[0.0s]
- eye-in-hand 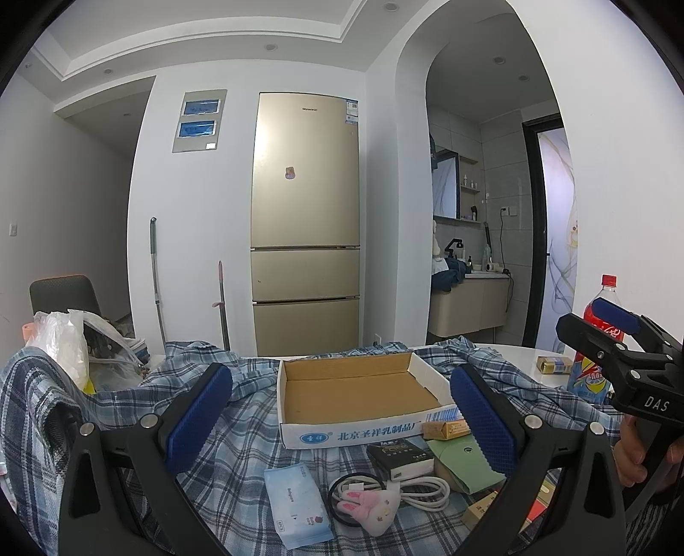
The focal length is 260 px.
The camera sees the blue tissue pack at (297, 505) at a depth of 15.6 centimeters.
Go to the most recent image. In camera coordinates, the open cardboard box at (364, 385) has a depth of 42.4 centimeters.
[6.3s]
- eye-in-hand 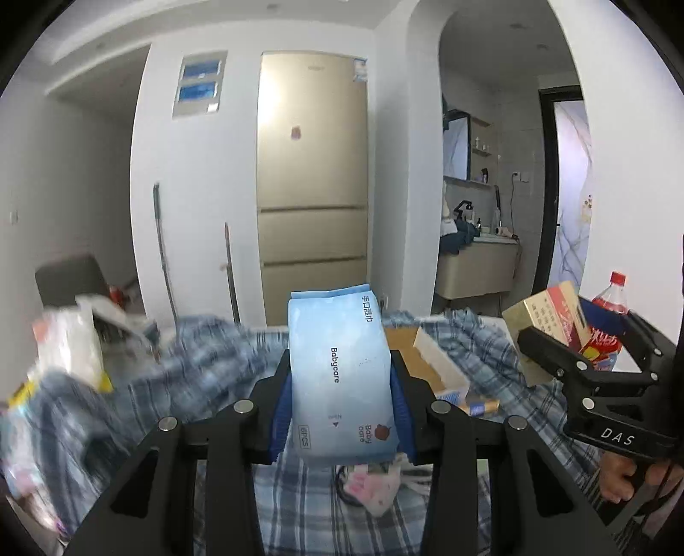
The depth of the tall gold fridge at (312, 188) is 112.3 centimeters.
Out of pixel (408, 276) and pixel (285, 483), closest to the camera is pixel (285, 483).
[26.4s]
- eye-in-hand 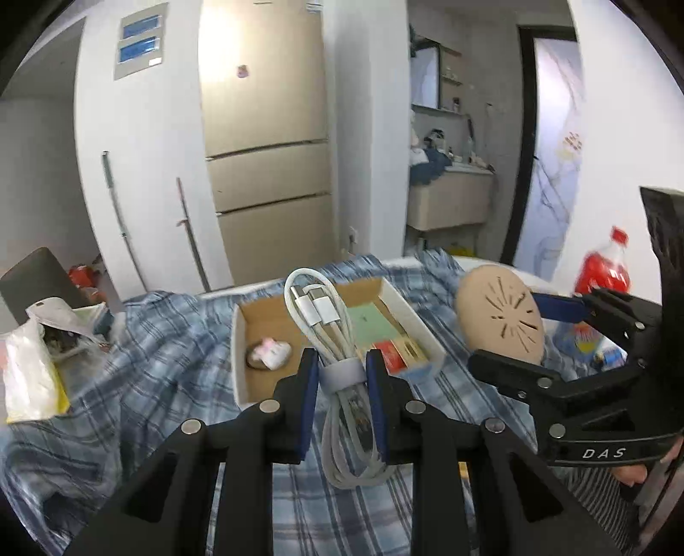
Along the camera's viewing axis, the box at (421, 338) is 33.5 centimeters out.
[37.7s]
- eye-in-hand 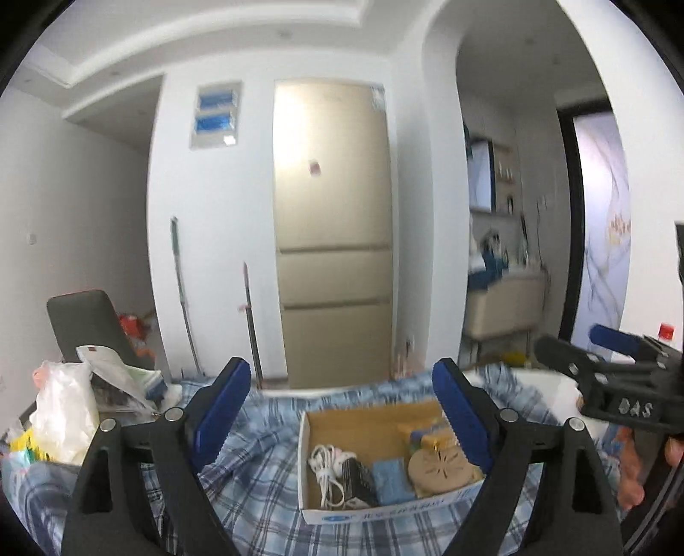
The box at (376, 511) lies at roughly 19.9 centimeters from the camera.
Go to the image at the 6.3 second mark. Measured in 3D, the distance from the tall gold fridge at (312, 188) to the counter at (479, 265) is 118.8 centimeters.
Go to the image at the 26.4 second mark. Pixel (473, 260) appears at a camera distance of 57.2 centimeters.
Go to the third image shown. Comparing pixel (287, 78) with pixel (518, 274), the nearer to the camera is pixel (518, 274).
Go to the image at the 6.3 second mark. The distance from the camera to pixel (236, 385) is 34.4 centimeters.
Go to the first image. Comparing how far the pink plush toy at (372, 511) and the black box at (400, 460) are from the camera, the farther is the black box.
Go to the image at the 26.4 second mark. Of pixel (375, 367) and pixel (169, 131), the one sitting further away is pixel (169, 131).
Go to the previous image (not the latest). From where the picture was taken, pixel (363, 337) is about 36.2 centimeters away.
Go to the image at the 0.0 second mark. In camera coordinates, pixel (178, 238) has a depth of 143.7 centimeters.
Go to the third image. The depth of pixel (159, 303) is 38.8 centimeters.
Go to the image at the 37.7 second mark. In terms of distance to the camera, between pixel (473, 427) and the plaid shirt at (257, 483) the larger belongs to the plaid shirt at (257, 483).
